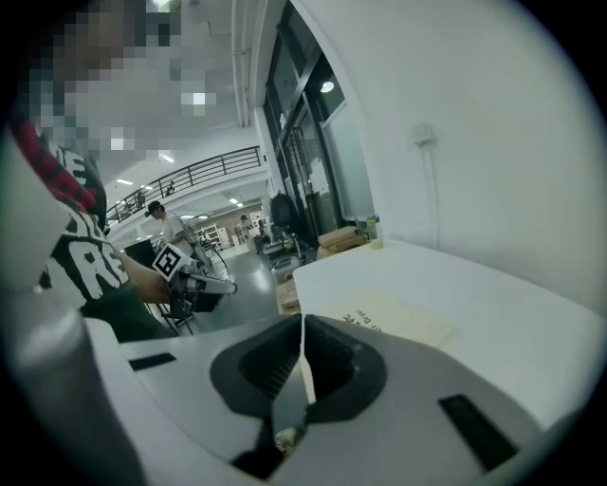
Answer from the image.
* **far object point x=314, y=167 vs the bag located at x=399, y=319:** point x=314, y=167
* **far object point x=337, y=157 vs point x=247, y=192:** point x=247, y=192
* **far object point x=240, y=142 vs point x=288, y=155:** point x=240, y=142
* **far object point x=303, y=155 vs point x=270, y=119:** point x=270, y=119
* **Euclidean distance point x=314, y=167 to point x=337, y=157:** 0.58 m
